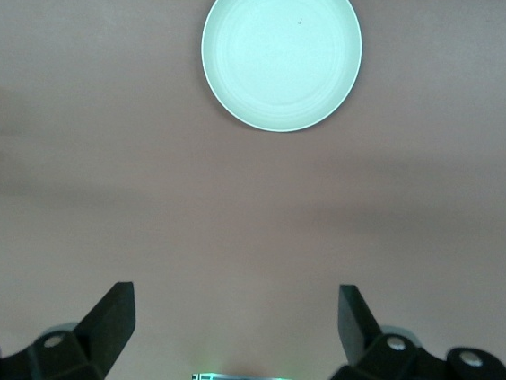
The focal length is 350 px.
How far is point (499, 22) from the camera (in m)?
0.496
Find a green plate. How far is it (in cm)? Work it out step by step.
Pixel: (281, 49)
Endpoints: (202, 48), (361, 48)
Size in pixels = 361 - 202 = 159 px
Real size ≈ 22.5 cm
Depth = focal length · real size / size in pixels = 350 · 22.5 / 159 = 49.5 cm
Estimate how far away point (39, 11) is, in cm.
49.4
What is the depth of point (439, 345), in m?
0.637
